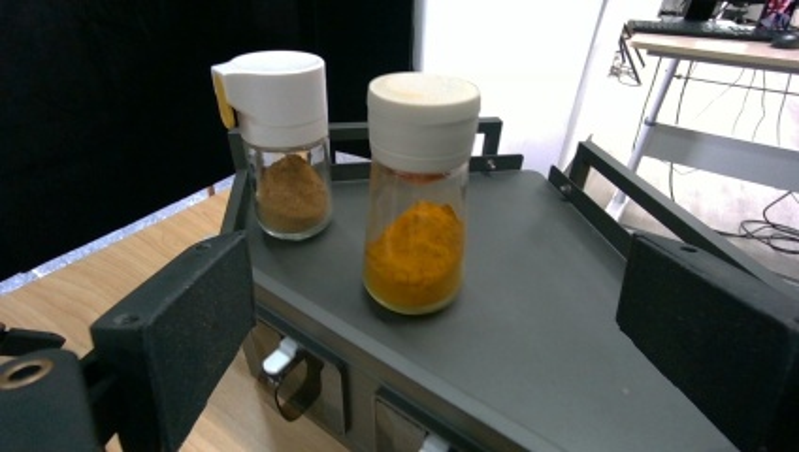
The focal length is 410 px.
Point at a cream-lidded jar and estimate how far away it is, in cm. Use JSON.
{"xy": [423, 106], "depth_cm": 18.6}
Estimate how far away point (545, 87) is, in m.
1.76
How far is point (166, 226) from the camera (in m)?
0.48
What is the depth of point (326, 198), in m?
0.31
